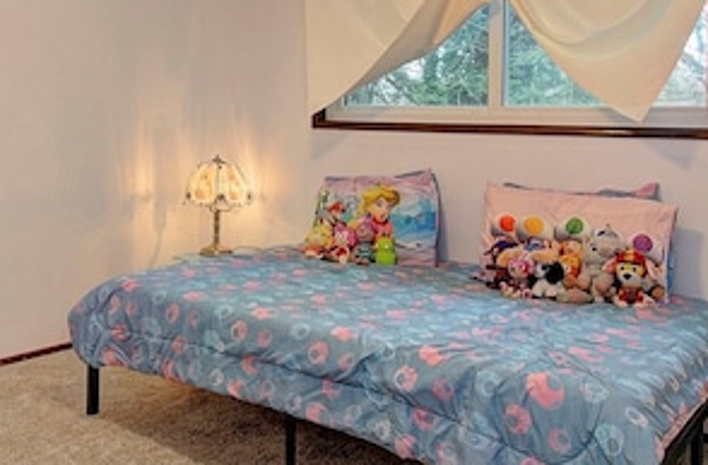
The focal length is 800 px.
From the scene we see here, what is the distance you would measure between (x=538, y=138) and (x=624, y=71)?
1.51 ft

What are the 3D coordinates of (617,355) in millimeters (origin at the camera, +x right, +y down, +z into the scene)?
(696, 325, 2345)

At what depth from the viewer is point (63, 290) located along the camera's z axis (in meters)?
3.83

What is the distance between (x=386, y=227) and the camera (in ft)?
11.8

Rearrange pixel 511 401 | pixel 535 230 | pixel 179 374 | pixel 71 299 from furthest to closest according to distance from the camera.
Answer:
pixel 71 299 > pixel 535 230 > pixel 179 374 > pixel 511 401

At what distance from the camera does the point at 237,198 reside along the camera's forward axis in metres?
4.26

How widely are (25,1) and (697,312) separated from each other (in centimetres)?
299

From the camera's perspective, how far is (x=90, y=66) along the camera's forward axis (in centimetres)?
381

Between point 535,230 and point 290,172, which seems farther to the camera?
point 290,172

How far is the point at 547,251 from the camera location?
307 cm

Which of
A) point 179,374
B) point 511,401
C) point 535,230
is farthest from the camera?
point 535,230

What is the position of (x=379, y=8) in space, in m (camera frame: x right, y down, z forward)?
(0.11, -1.06, 3.75)

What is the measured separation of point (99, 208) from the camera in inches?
156

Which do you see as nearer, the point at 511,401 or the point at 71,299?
the point at 511,401

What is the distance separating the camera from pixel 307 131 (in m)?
4.18

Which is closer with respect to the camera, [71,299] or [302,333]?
[302,333]

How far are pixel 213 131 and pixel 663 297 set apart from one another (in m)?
2.52

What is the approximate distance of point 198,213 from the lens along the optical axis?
4.58m

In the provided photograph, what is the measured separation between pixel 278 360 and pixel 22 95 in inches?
76.1

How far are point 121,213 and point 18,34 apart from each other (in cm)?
109

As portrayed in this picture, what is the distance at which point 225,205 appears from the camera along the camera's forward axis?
4244 mm

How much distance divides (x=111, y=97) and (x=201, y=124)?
2.19 ft

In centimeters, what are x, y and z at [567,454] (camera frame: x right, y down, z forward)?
(48, 51, 201)
